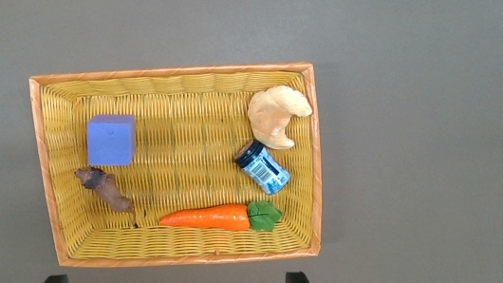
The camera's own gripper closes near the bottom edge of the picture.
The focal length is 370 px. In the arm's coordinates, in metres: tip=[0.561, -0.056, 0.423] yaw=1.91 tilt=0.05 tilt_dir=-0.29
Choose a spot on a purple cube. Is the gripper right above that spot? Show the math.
Purple cube: at (111, 133)
Spot straight below the gripper: (201, 142)
Offset right in the picture ≈ -0.122 m
Offset up in the picture ≈ 0.023 m
Picture right, in the arm's axes = (cos(yaw), sin(yaw)) = (cos(1.91), sin(1.91)) = (-0.333, 0.943)
Picture up, in the arm's axes = (-sin(yaw), cos(yaw)) = (-0.943, -0.333)
Move = offset right × picture right + offset up × picture up = -0.122 × (-0.333, 0.943) + 0.023 × (-0.943, -0.333) = (0.019, -0.123) m
New position = tip + move = (0.561, -0.056) + (0.019, -0.123) = (0.580, -0.179) m
Length of the move = √(0.019² + (-0.123)²) = 0.124 m
Lined up (within 0.02 m)? 0.124 ≥ 0.02, so no
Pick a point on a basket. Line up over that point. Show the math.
Basket: at (189, 110)
Spot straight below the gripper: (201, 142)
Offset right in the picture ≈ -0.017 m
Offset up in the picture ≈ 0.050 m
Picture right, in the arm's axes = (cos(yaw), sin(yaw)) = (cos(1.91), sin(1.91)) = (-0.333, 0.943)
Picture up, in the arm's axes = (-sin(yaw), cos(yaw)) = (-0.943, -0.333)
Move = offset right × picture right + offset up × picture up = -0.017 × (-0.333, 0.943) + 0.050 × (-0.943, -0.333) = (-0.041, -0.033) m
New position = tip + move = (0.561, -0.056) + (-0.041, -0.033) = (0.520, -0.089) m
Length of the move = √((-0.041)² + (-0.033)²) = 0.053 m
Lined up to begin with (within 0.02 m)? 0.053 ≥ 0.02, so no
